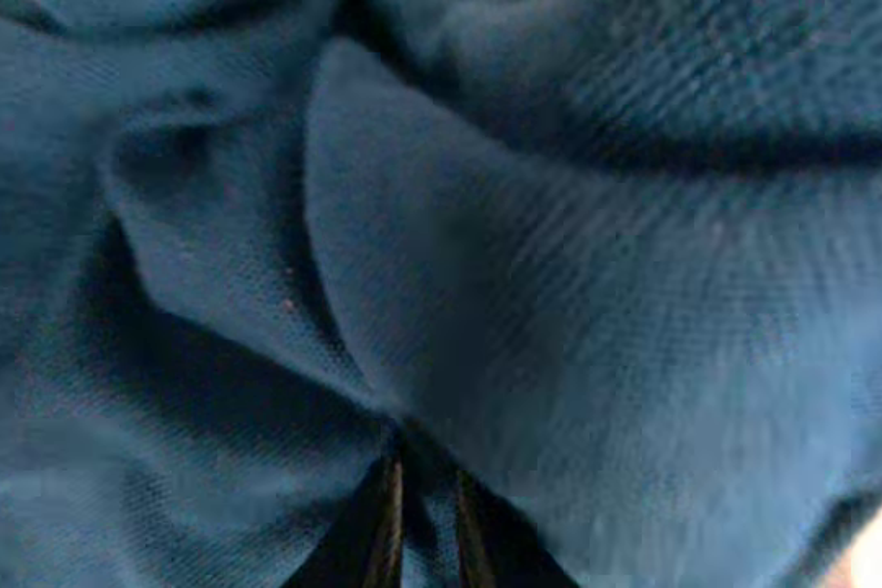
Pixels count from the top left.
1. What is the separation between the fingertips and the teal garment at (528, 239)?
0.051 metres
